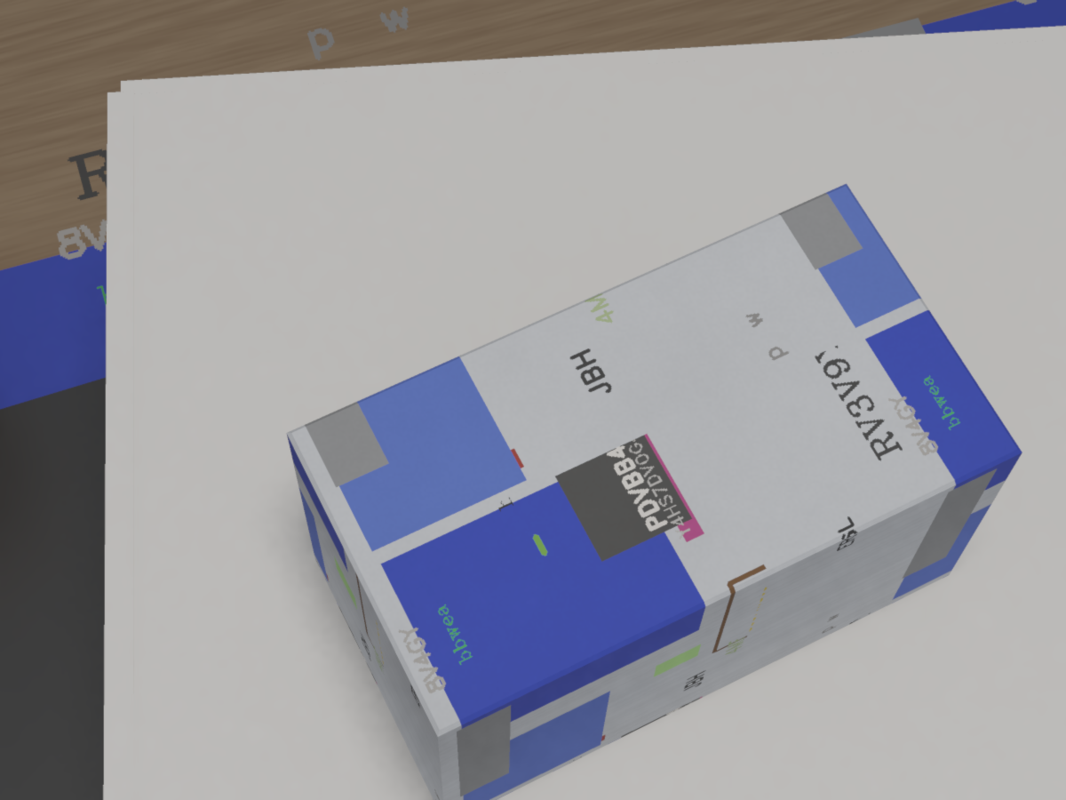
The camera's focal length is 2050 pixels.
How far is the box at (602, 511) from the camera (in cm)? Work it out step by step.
Physical size ≈ 13.6 cm
Edge pixels: (352, 635), (950, 341)
Size in the image = sqrt((950 - 352)^2 + (635 - 341)^2) = 666 px
Distance from the camera = focal length * physical size / size in the image = 2050 * 13.6 / 666 = 41.9 cm
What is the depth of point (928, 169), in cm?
49.7
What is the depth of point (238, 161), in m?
0.49
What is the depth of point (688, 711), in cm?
43.9
